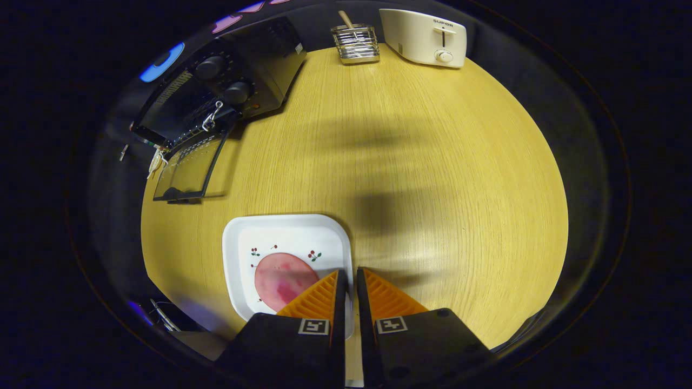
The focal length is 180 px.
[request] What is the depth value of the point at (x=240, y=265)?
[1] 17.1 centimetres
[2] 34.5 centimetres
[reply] 1
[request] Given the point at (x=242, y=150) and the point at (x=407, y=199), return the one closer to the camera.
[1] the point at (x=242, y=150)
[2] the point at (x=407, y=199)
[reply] 2
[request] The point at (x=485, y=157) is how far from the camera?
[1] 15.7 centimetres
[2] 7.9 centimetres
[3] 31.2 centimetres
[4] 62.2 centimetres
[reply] 1
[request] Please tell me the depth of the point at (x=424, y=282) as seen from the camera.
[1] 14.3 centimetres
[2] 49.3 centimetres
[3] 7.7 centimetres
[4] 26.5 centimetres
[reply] 1
